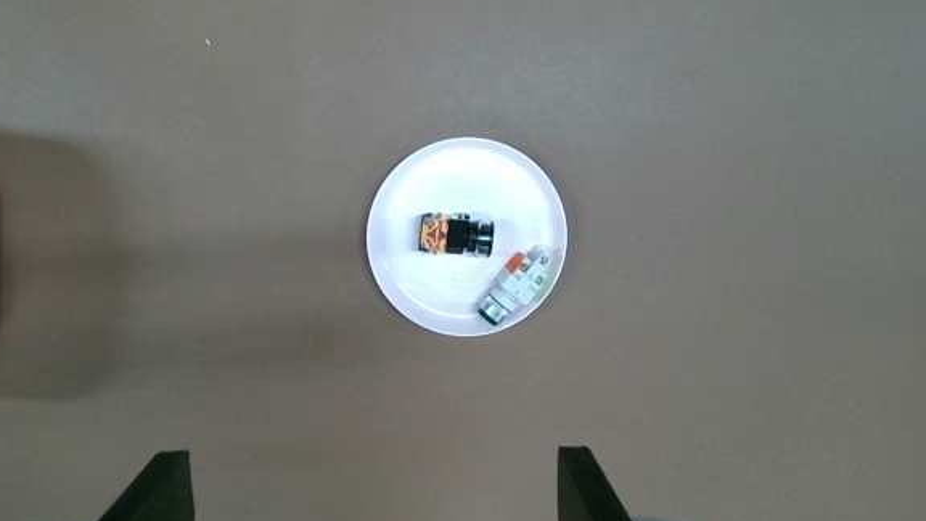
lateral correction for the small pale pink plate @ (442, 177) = right
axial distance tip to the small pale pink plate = 42.5 cm
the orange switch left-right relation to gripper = right
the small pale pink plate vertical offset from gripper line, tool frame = up by 6.3 cm
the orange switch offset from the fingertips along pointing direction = 40.2 cm
